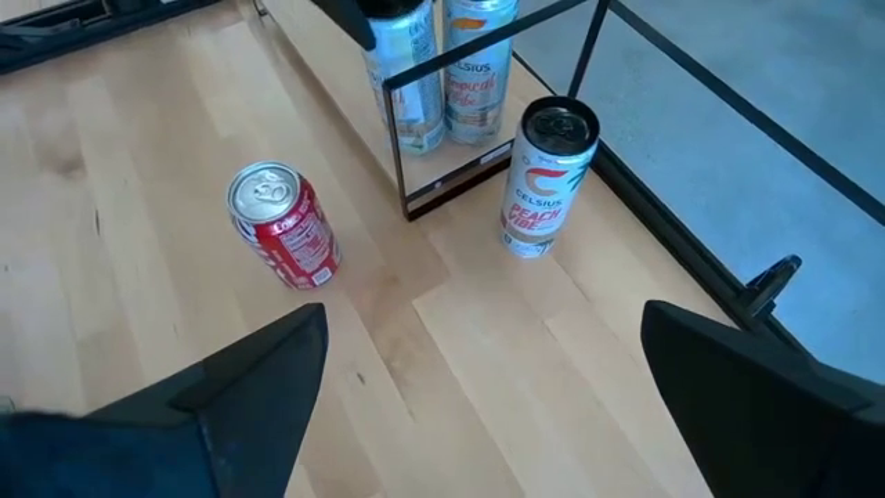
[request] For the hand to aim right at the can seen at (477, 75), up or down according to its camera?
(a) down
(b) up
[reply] b
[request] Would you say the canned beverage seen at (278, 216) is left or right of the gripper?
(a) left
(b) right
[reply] a
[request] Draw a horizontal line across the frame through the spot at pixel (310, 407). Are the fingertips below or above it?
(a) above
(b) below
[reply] a
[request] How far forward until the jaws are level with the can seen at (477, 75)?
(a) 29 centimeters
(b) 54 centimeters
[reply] a
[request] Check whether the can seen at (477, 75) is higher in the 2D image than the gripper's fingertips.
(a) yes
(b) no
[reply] a
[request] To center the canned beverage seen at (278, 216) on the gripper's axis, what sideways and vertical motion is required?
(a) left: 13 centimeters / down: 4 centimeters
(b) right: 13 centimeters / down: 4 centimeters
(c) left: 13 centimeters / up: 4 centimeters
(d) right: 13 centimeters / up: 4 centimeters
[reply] a
